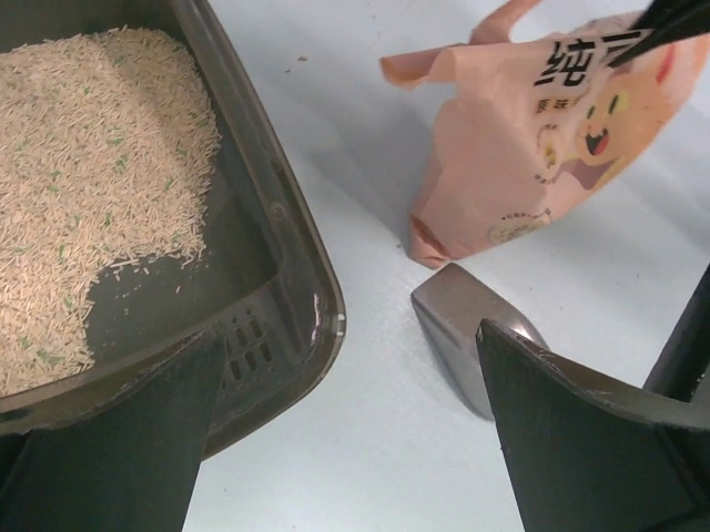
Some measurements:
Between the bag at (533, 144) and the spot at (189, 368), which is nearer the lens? spot at (189, 368)
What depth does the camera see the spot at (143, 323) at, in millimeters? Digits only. 319
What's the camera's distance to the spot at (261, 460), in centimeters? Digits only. 31.6
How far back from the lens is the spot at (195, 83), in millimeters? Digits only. 364
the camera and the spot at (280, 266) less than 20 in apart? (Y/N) Y
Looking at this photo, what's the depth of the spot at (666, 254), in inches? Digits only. 16.6
